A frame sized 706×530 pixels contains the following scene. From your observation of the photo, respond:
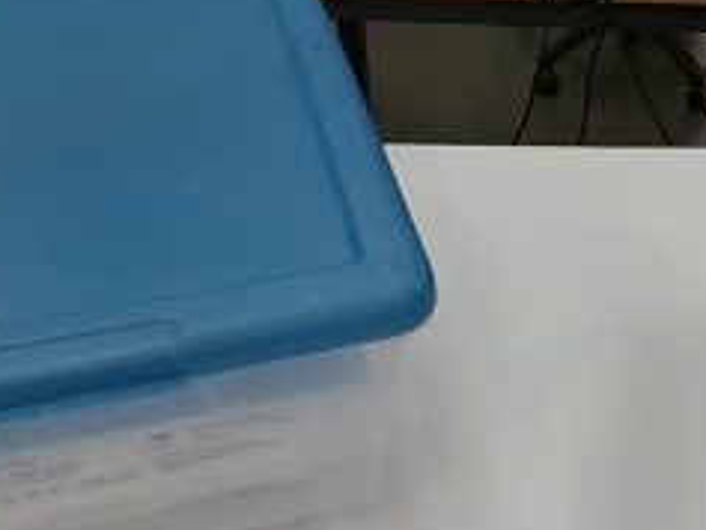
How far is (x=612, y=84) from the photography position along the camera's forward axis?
2429 mm

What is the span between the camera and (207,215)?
407mm

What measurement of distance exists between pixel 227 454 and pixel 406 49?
7.466 ft

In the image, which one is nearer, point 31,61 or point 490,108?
point 31,61

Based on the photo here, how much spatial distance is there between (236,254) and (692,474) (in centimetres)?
32.3

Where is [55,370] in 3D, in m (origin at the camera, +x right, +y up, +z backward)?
(-0.114, -0.041, -0.354)

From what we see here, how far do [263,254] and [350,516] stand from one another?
0.705ft

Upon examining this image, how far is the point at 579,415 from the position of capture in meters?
0.576

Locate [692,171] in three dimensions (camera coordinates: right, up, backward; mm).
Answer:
(283, 79, -749)

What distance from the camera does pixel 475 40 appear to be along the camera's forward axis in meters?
2.602

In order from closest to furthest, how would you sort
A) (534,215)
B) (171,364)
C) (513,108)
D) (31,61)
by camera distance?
(171,364) < (31,61) < (534,215) < (513,108)

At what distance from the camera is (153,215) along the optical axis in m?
0.411

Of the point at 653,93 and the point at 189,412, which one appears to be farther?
the point at 653,93

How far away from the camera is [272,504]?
19.60 inches

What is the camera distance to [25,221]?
415 mm

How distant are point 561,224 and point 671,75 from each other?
191.4cm

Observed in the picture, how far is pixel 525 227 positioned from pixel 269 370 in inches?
14.62

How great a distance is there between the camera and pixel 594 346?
61.6cm

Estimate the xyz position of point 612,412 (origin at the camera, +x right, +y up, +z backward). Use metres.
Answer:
(0.167, -0.095, -0.576)

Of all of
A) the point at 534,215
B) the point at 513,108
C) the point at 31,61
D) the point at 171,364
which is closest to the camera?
the point at 171,364

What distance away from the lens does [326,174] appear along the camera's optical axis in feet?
1.371

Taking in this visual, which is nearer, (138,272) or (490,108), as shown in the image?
(138,272)

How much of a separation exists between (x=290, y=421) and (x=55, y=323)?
12.0 cm
